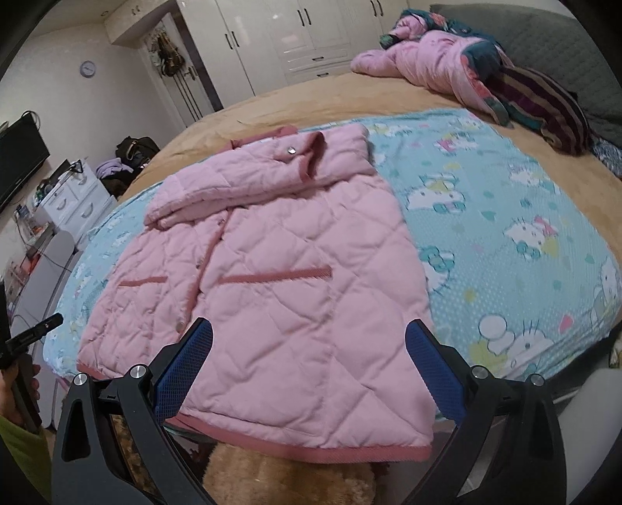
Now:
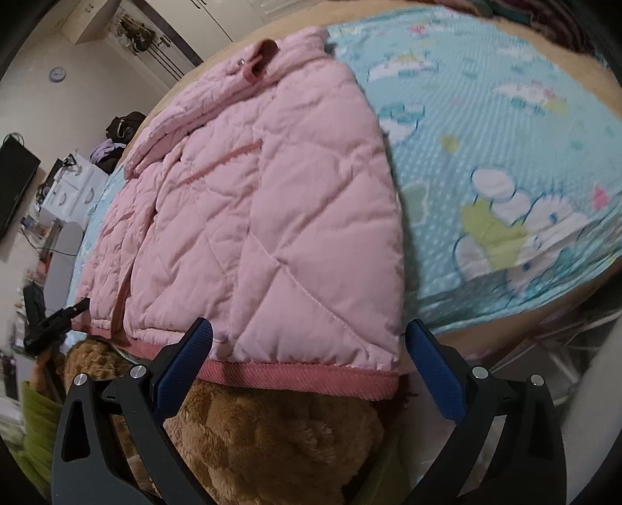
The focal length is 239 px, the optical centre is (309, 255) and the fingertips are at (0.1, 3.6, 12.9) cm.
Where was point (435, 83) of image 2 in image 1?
[462, 224]
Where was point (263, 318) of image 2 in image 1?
[355, 421]
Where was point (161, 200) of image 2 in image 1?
[208, 283]
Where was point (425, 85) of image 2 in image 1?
[454, 225]
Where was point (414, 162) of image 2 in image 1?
[444, 310]
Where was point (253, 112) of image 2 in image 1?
[315, 227]
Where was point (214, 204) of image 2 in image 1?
[290, 321]
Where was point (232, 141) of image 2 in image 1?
[296, 254]
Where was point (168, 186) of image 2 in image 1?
[218, 272]
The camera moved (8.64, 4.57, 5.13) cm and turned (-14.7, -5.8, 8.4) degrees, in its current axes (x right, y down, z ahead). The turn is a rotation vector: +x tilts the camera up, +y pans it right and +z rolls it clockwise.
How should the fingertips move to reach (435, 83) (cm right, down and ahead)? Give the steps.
Same point in image 1: (462, 224)
Lens distortion: too large to triangulate
Depth by eye ≈ 17.9 cm
Right of the camera ≈ 13.5 cm
Down from the camera ≈ -18.4 cm
Offset = (right, down, depth) - fingertips = (13.5, -18.4, 17.9) - (0.1, 3.6, 12.9) = (13.4, -22.0, 5.0) cm
Between the fingers? no
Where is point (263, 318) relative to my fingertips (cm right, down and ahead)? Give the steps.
Same point in image 1: (355, 421)
Lens distortion: too large to triangulate
Depth by eye ≈ 11.0 cm
Right of the camera = (x - centre x) * depth / focal length = (263 - 309) * 11.0 / 239 = -2.1 cm
Down from the camera = (y - centre y) * depth / focal length = (318 - 255) * 11.0 / 239 = 2.9 cm
Offset = (right, down, depth) - fingertips = (-2.1, 2.9, 11.0) - (0.1, 3.6, 12.9) = (-2.2, -0.7, -1.9) cm
Between the fingers? maybe
